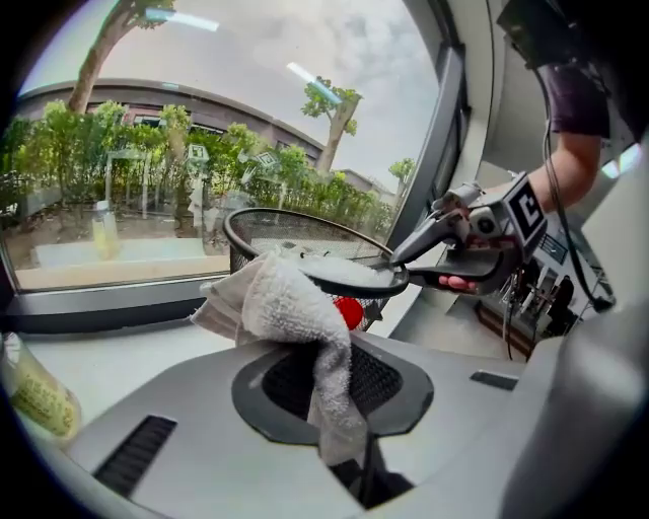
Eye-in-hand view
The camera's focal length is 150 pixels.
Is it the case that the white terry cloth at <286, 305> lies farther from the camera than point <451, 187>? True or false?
false
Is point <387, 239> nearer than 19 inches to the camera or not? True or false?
false
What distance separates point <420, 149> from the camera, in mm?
about 703 millimeters
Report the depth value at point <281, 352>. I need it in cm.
about 7.2 centimeters
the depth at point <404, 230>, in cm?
about 85.2 centimeters
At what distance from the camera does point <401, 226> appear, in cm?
about 85.7 centimeters
